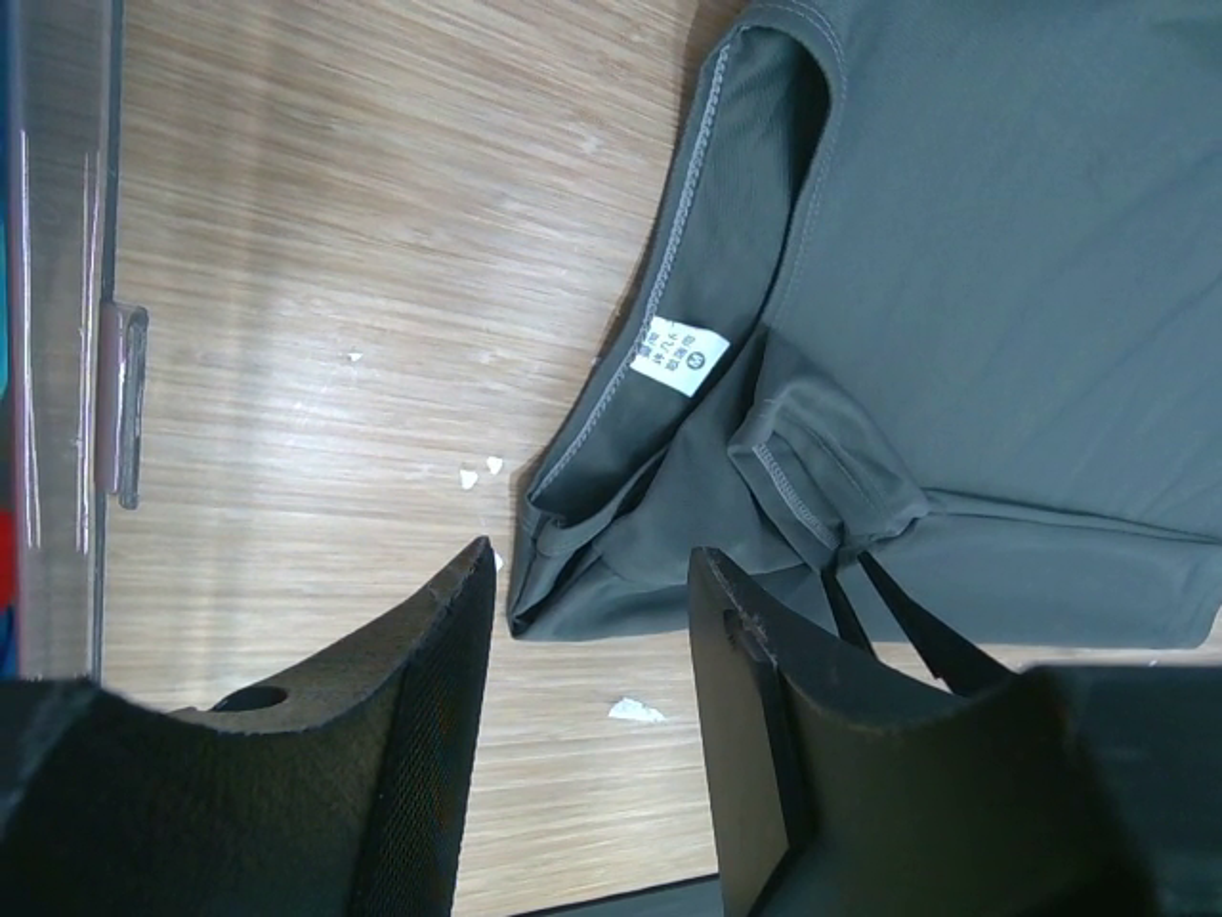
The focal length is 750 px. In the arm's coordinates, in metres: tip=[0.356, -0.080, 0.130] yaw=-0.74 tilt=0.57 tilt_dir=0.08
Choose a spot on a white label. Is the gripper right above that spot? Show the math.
White label: at (676, 354)
Going straight down, the gripper lands at: (452, 368)
Offset right in the picture ≈ 0.080 m
Offset up in the picture ≈ -0.004 m
Picture right, in the arm's axes = (cos(yaw), sin(yaw)) = (cos(-0.74), sin(-0.74)) = (0.738, -0.674)
Picture up, in the arm's axes = (-sin(yaw), cos(yaw)) = (0.674, 0.738)
Move = offset right × picture right + offset up × picture up = 0.080 × (0.738, -0.674) + (-0.004) × (0.674, 0.738) = (0.056, -0.057) m
New position = tip + move = (0.356, -0.080) + (0.056, -0.057) = (0.412, -0.137) m
Distance to move = √(0.056² + (-0.057)²) = 0.080 m
Lined up (within 0.02 m)? 0.080 ≥ 0.02, so no
